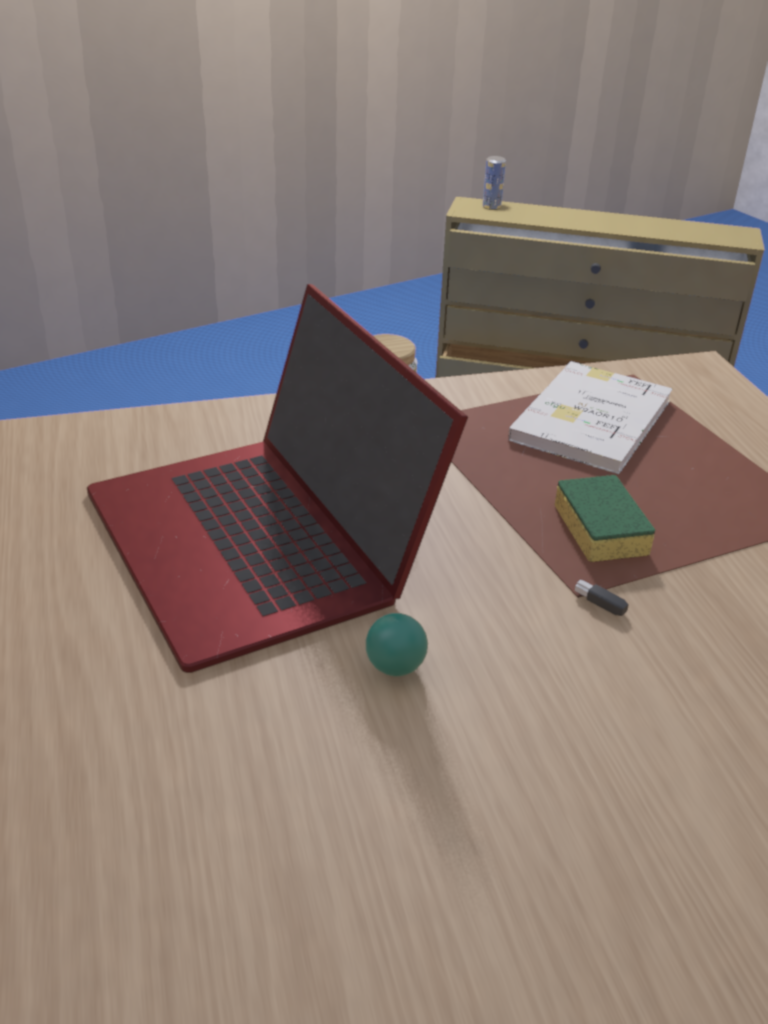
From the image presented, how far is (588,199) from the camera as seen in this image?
425.8 centimetres

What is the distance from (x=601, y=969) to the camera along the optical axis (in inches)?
27.60

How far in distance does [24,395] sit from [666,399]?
2333mm

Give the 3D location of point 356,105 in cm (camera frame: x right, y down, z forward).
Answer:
(-9.3, -138.0, 346.2)

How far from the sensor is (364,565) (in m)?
1.037

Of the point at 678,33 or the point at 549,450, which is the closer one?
the point at 549,450

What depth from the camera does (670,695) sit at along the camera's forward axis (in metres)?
0.917

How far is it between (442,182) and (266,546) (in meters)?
3.056

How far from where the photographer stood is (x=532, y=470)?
121.1 cm

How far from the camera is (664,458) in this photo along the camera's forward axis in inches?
48.92

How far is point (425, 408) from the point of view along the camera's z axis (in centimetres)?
95.6

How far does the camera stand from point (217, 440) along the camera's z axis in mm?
1247

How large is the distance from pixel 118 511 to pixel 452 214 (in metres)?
1.920

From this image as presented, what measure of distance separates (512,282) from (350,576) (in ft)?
6.463

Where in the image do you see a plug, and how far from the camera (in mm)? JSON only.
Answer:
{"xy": [603, 598], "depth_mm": 1002}

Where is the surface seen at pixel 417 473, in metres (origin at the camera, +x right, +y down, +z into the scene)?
(0.032, -0.036, 0.966)

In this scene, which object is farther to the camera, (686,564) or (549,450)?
(549,450)

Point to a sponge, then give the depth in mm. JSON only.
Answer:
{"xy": [604, 518], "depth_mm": 1076}

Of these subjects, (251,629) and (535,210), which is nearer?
(251,629)
